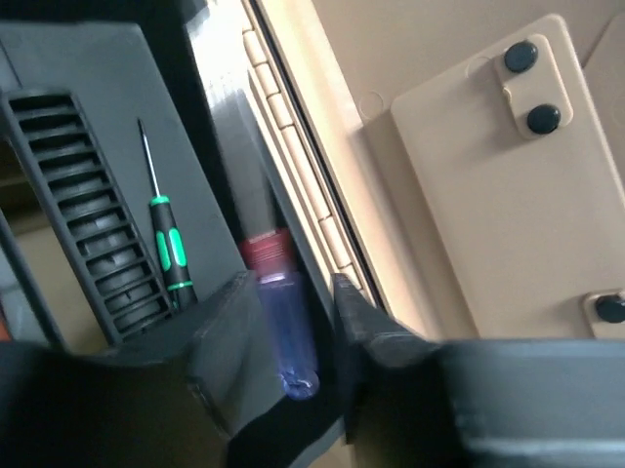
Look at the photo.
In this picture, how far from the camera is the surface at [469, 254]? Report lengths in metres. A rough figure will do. Close to 0.21 m.
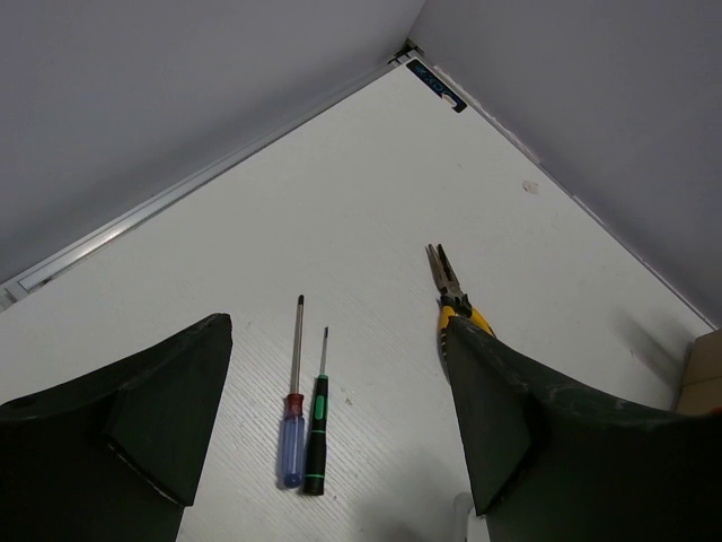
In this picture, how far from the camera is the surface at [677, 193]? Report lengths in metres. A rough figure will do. Close to 0.63 m.
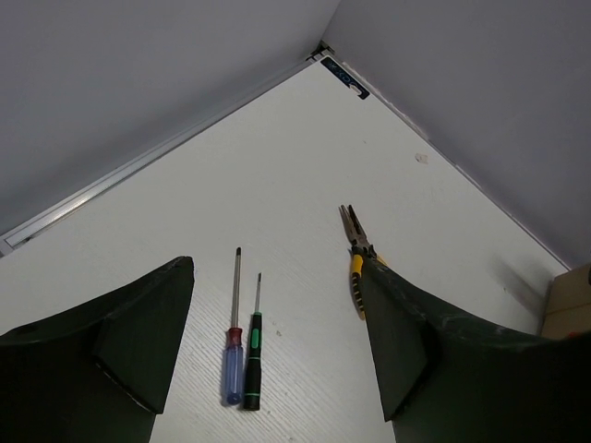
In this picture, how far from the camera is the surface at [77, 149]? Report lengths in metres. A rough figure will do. Close to 0.38 m.
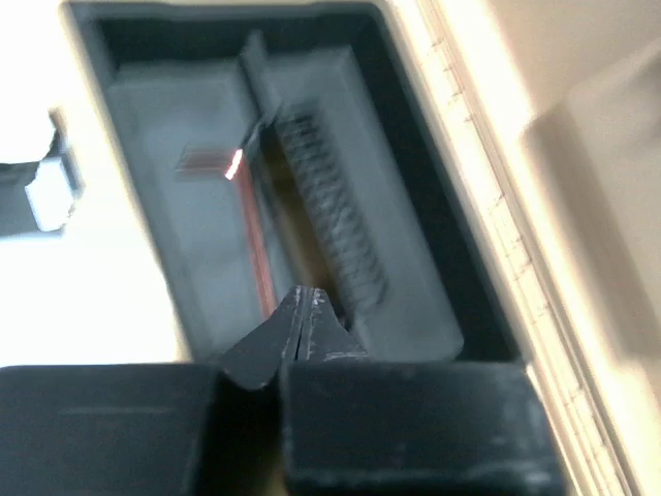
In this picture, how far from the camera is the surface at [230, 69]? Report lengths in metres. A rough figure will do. Close to 0.26 m.
